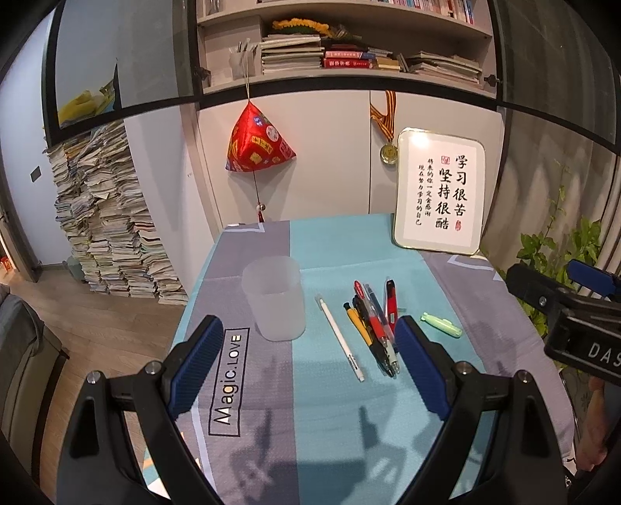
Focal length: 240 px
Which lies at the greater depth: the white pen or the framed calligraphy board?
the framed calligraphy board

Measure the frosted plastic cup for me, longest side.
114 mm

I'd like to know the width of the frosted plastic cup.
67 mm

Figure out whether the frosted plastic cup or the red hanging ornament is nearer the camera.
the frosted plastic cup

